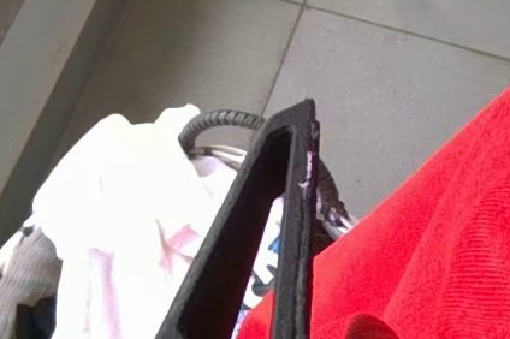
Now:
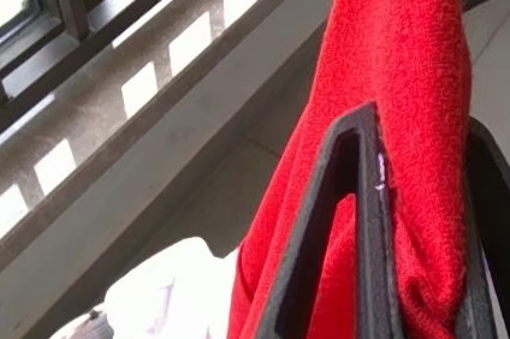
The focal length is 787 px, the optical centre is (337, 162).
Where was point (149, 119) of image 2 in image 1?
out of view
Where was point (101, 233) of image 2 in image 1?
[17, 121]
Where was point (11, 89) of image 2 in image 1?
out of view
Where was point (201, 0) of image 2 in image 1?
out of view
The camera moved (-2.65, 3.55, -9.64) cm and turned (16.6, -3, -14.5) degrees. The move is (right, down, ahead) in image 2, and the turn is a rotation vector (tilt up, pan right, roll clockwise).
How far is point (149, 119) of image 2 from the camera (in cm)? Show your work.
Match in image 1: out of view, so can't triangulate
Depth ≈ 97.9 cm
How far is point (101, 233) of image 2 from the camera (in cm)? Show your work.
Match in image 1: (17, 121)
Lens distortion: small
Corrected for the turn = (17, 121) rotated by (-16.6, 3, 14.5) degrees = (52, 274)
Shift in x = 52 − 101 = -49 px
Pixels from centre = 52 − 337 = -285 px
Depth = (focal length × move right − pixels from centre × move ahead) / shift = (787 × (-2.65) − (-285) × (-9.64)) / (-49) = (-2085.55 − 2747.4) / (-49) = -4832.95 / (-49) = 98.6 cm
